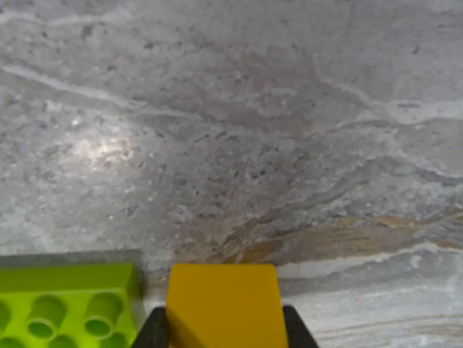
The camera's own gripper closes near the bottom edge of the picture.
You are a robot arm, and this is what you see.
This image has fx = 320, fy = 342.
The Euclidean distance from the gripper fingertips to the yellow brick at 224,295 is 1.4 cm.
